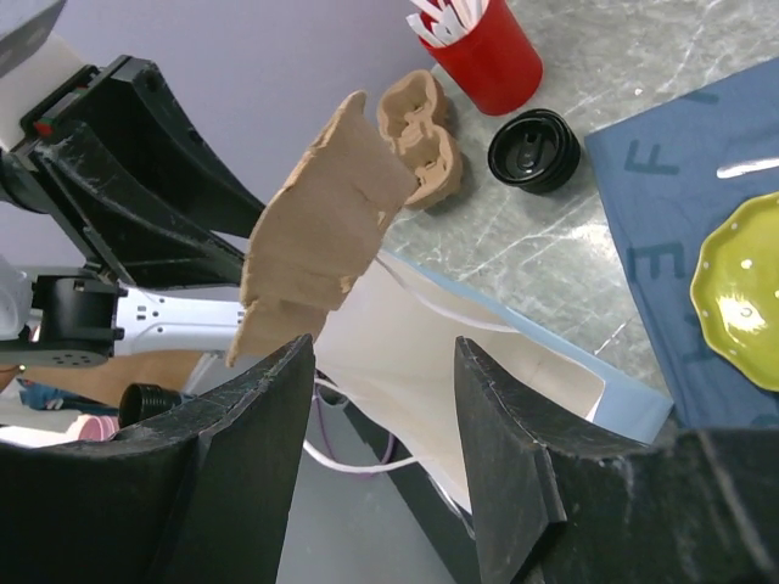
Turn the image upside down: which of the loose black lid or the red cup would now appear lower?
the red cup

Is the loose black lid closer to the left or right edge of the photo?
right

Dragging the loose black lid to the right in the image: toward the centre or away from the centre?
away from the centre

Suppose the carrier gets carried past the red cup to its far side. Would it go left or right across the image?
right

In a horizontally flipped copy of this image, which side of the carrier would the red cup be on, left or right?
left

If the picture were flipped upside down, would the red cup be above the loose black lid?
no

